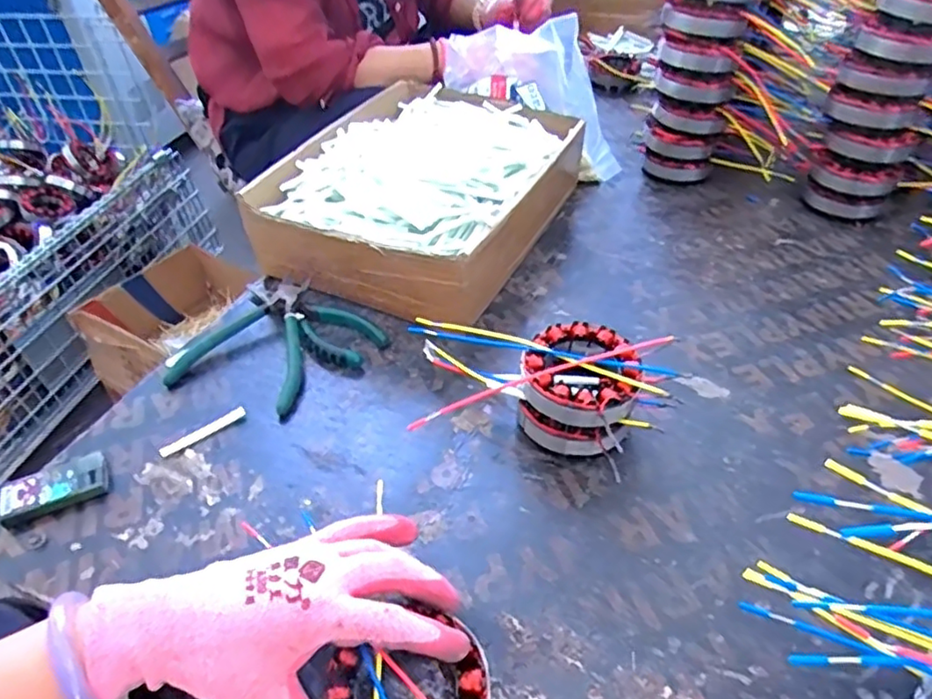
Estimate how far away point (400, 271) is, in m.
0.616
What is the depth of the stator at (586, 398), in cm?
47.1
